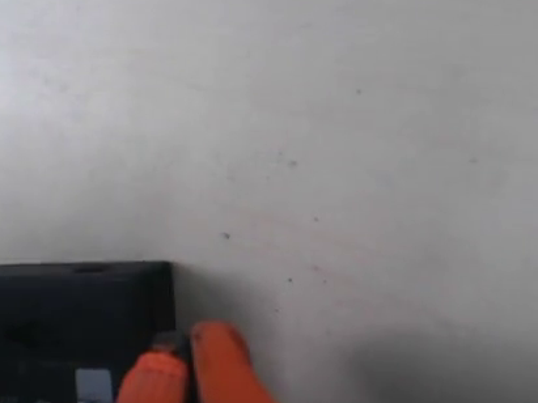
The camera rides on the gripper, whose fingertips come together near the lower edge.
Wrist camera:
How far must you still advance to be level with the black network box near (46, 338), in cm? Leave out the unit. 3.4
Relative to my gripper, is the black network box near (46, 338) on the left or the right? left
